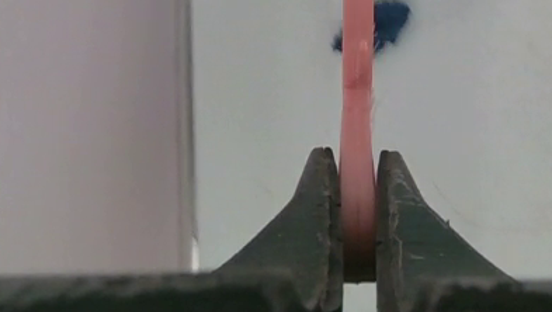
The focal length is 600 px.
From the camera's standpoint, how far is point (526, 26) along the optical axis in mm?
333

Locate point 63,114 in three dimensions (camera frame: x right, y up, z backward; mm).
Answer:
(-174, 37, -538)

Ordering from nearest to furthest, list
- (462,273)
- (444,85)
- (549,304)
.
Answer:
(549,304) → (462,273) → (444,85)

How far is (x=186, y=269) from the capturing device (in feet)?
1.97

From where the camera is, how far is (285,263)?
82 millimetres

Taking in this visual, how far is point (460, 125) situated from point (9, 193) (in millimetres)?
351

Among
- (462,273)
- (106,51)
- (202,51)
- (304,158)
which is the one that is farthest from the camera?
(106,51)

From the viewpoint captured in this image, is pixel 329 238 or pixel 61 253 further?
pixel 61 253

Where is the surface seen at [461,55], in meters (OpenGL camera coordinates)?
(0.117, 0.063, -0.363)

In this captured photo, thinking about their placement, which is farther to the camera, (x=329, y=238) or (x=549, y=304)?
(x=329, y=238)

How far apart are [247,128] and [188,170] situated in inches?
4.12

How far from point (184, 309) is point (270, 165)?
17.43 inches

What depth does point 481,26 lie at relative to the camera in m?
0.35

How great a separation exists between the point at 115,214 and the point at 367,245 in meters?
0.51

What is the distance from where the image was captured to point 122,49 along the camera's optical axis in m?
0.57

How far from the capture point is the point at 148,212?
0.60 metres

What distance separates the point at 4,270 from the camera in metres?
0.51

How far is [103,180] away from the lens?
567 millimetres

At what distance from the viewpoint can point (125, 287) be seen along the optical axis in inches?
1.47

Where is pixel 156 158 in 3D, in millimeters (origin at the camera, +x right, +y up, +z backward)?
(-111, 0, -608)

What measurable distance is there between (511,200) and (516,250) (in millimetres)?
30

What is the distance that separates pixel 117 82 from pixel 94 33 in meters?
0.05
